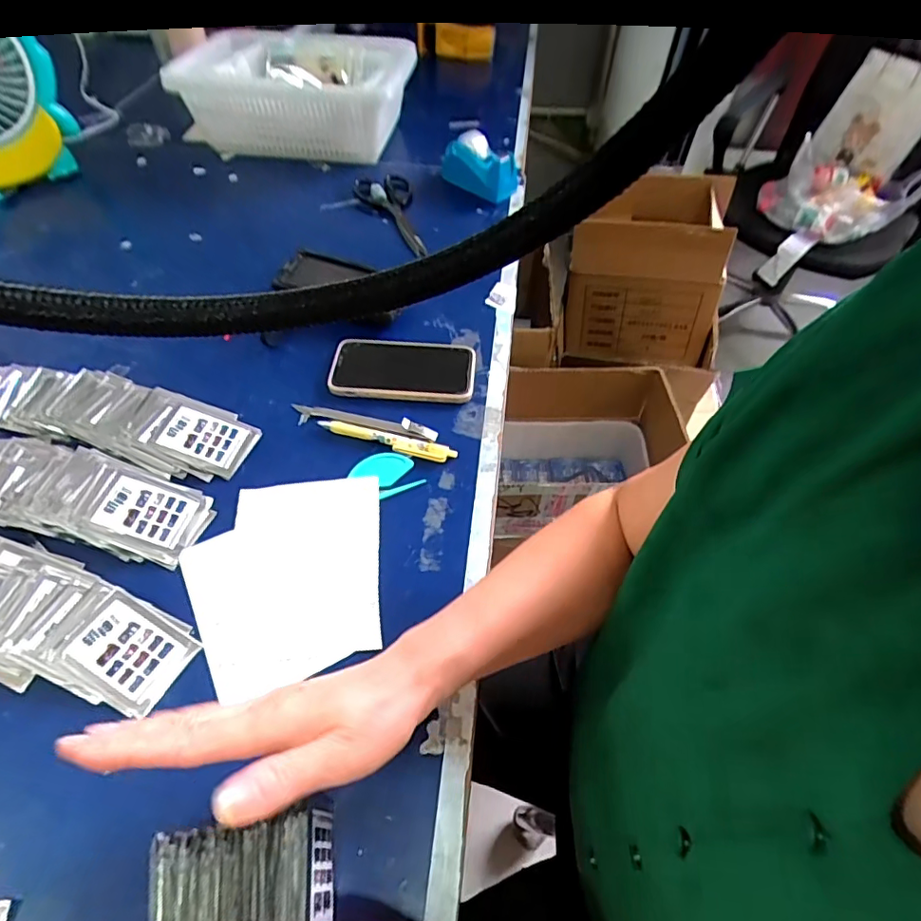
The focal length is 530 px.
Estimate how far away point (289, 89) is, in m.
0.831
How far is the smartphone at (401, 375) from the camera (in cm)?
56.6
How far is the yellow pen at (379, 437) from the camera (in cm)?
51.5
